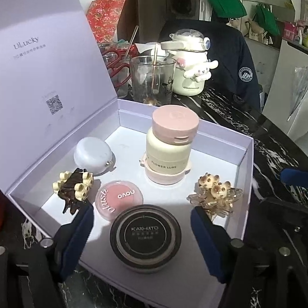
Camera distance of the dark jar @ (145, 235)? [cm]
15 cm
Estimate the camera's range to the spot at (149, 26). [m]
2.84 m
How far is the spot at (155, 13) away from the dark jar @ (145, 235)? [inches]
142 in
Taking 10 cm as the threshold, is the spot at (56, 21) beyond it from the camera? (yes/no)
Yes
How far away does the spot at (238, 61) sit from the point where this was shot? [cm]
48 cm
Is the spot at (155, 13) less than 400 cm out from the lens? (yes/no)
Yes
